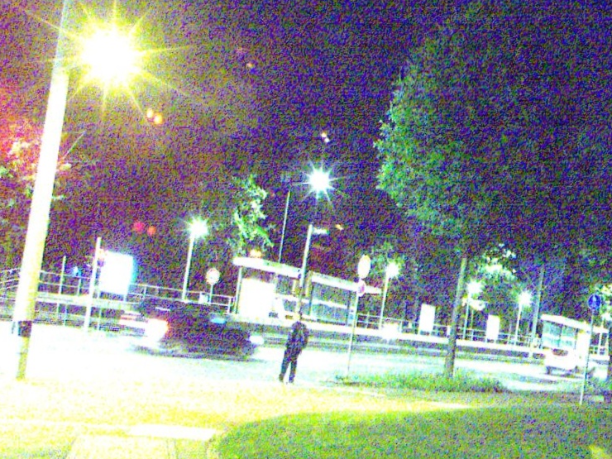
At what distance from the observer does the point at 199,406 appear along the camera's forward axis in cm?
1234

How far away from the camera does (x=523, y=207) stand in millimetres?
22589

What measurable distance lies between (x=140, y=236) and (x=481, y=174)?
45.8m

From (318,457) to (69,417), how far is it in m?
3.85

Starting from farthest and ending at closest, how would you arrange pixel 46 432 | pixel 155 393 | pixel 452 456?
pixel 155 393 > pixel 46 432 > pixel 452 456

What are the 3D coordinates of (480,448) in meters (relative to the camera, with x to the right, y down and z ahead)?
(1.57, 1.90, 7.10)

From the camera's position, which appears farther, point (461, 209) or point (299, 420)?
point (461, 209)

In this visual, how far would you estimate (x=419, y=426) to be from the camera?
8.63m

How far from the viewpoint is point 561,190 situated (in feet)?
76.6

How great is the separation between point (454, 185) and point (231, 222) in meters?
38.1

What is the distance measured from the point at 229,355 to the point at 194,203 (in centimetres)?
3182

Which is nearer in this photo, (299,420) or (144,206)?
(299,420)

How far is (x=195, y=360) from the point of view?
2429 centimetres

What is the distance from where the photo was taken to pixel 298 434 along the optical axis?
909 cm

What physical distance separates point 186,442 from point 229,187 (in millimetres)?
52216

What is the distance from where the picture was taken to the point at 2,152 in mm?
50911

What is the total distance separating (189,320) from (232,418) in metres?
14.1

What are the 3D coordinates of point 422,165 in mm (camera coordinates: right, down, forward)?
(3449, -1814, 24276)

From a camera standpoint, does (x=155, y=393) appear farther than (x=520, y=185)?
No

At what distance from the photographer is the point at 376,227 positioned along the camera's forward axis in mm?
72928

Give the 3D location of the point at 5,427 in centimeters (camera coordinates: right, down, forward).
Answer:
(-312, 202, 899)

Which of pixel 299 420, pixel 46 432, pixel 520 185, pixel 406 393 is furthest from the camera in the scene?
pixel 520 185

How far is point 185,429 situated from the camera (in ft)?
32.0
